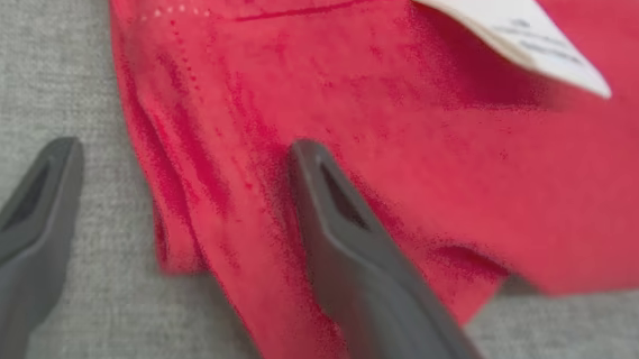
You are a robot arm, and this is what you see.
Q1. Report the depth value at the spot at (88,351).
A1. 88 millimeters

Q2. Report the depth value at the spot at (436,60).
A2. 118 millimeters

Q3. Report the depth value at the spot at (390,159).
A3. 113 millimeters

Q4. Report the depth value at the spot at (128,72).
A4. 105 millimeters

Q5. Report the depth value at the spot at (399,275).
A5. 80 millimeters

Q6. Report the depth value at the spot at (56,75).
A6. 101 millimeters

